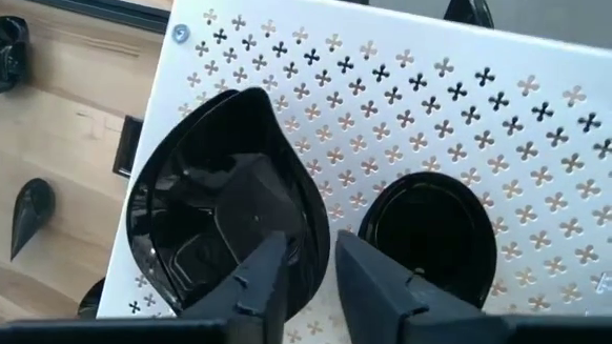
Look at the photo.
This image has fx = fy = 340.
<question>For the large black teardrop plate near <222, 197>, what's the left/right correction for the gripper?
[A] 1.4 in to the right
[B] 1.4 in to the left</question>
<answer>B</answer>
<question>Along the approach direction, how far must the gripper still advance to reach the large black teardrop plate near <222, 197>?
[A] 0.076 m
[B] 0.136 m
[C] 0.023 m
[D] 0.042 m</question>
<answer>D</answer>
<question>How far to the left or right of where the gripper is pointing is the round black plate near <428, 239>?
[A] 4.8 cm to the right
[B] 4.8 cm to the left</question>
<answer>A</answer>
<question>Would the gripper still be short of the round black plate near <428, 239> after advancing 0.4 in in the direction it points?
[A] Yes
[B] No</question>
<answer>A</answer>
